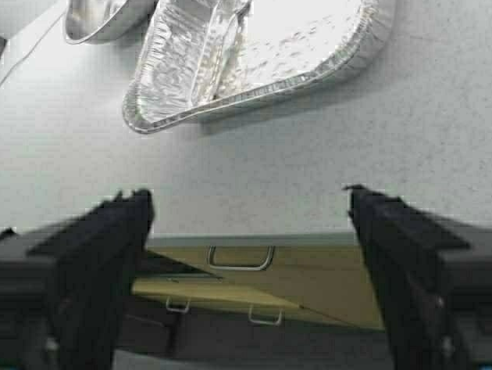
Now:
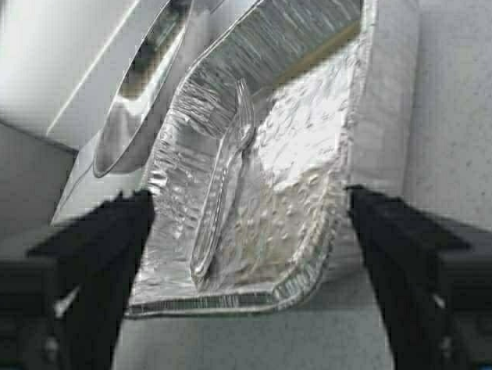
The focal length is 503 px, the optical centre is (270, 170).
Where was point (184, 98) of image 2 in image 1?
out of view
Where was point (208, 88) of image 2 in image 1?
out of view
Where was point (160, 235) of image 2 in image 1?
[164, 79]
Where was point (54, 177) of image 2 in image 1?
out of view
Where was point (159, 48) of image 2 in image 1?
out of view
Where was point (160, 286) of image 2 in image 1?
[174, 113]
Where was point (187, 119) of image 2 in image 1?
out of view
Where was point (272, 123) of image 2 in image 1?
out of view
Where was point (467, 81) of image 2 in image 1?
out of view
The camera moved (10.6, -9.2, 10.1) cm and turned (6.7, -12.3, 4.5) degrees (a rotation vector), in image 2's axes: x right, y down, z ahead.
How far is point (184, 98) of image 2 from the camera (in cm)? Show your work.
Match in image 1: out of view, so can't triangulate
Depth by eye ≈ 52.8 cm
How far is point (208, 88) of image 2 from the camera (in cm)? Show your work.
Match in image 1: out of view, so can't triangulate
Depth by eye ≈ 53.4 cm
